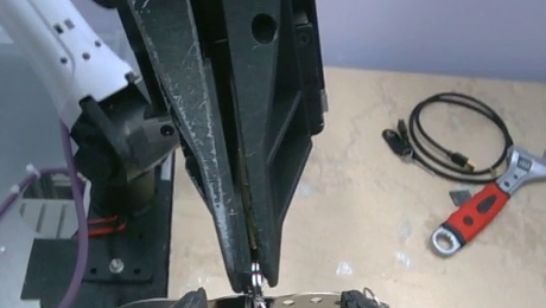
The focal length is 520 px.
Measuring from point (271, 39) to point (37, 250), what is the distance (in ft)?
1.364

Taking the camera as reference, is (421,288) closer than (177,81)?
No

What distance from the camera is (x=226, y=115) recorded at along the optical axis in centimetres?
16.9

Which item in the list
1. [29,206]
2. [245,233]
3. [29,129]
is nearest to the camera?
[245,233]

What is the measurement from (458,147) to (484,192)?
0.092 m

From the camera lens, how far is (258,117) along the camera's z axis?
164 millimetres

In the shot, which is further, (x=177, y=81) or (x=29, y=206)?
(x=29, y=206)

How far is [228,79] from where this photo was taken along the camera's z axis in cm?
16.9

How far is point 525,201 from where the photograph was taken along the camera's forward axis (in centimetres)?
63.2

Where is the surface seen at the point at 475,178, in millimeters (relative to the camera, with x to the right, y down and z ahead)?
(255, 31, 645)

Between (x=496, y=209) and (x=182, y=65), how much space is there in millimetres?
528

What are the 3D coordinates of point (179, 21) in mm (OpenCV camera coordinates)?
(-29, -41, 166)

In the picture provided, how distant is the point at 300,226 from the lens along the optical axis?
1.843ft

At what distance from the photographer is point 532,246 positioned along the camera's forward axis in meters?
0.586

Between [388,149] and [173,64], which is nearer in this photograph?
[173,64]

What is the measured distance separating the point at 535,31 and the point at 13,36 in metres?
0.705

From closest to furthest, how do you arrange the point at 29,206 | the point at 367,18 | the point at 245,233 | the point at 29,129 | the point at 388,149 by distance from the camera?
the point at 245,233
the point at 29,206
the point at 29,129
the point at 388,149
the point at 367,18

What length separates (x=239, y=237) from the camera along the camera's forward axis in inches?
6.28

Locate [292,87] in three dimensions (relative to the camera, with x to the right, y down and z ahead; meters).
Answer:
(0.008, -0.026, 0.203)

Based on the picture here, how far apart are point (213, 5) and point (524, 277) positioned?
0.518m

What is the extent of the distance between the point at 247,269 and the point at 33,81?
0.581m

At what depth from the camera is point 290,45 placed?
193 millimetres

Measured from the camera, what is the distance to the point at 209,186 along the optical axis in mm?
161
